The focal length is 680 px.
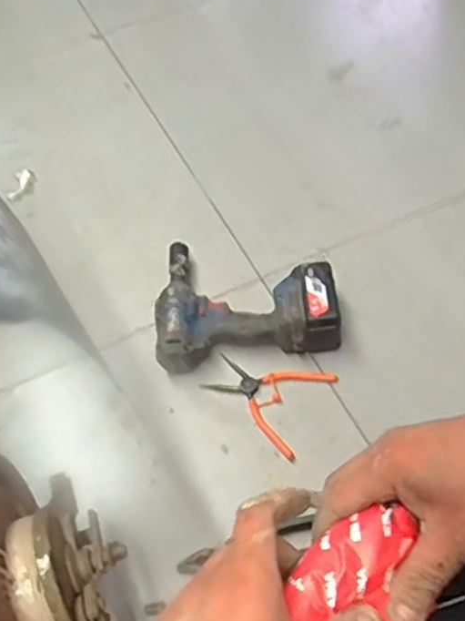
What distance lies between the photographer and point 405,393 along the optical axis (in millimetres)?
925

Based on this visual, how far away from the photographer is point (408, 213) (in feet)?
3.84

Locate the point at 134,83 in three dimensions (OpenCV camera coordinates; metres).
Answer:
(-0.208, -0.483, 1.493)

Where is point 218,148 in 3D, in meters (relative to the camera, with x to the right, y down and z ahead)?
(-0.025, -0.305, 1.312)

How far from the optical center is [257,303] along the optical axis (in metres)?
1.05

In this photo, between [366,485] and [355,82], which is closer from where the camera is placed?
[366,485]

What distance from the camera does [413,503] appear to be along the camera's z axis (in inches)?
14.05

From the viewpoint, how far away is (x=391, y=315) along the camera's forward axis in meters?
1.01

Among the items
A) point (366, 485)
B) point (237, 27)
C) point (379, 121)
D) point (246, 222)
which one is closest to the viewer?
point (366, 485)

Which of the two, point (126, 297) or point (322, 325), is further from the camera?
point (126, 297)

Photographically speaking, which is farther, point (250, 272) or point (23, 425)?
point (250, 272)

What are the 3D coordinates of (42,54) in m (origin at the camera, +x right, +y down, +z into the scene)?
(-0.442, -0.596, 1.645)

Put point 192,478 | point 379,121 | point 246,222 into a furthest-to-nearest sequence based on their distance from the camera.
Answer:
1. point 379,121
2. point 246,222
3. point 192,478

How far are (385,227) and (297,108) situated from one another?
36.8 cm

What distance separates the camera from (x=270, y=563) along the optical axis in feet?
1.07

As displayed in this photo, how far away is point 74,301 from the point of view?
1.11 meters

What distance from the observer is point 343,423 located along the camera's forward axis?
0.90 m

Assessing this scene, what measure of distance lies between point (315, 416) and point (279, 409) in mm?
49

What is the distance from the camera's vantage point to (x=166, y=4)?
1718 millimetres

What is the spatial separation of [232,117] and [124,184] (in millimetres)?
285

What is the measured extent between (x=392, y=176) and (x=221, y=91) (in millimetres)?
475

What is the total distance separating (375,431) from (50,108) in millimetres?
1006

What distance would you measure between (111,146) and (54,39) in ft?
1.69
